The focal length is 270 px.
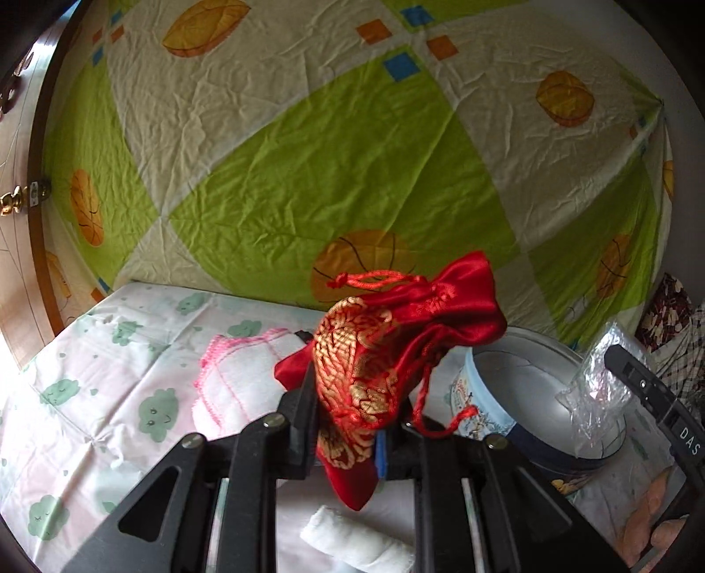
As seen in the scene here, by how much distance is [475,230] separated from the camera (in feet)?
1.10

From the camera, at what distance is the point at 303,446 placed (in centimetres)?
7.1

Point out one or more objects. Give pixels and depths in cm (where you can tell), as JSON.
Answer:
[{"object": "cloud-print sheet", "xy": [110, 397]}, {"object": "red drawstring pouch", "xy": [388, 353], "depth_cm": 9.0}, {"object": "pink-edged towel", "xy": [238, 375], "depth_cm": 18.3}, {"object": "patterned sheet", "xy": [309, 154], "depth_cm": 29.3}, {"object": "rolled white cloth", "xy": [353, 538]}]

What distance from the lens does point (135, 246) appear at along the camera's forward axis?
0.36 m

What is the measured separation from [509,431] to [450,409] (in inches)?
3.90

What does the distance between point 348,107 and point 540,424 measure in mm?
471

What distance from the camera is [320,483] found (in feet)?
0.61

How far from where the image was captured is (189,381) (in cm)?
25.4

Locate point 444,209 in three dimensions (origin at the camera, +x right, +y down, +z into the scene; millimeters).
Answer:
(131, -121, 321)

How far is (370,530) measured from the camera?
5.52 inches

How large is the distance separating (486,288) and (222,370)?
18.7 centimetres

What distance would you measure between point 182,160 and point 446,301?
384 millimetres

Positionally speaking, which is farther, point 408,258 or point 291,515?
point 408,258

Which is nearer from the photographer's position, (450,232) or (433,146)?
(433,146)

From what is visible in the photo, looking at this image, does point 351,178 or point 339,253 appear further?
point 339,253

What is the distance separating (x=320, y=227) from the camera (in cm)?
33.9

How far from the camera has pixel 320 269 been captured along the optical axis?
1.219 ft

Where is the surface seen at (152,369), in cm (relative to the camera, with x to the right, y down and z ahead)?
(-22.6, 8.0, 25.2)
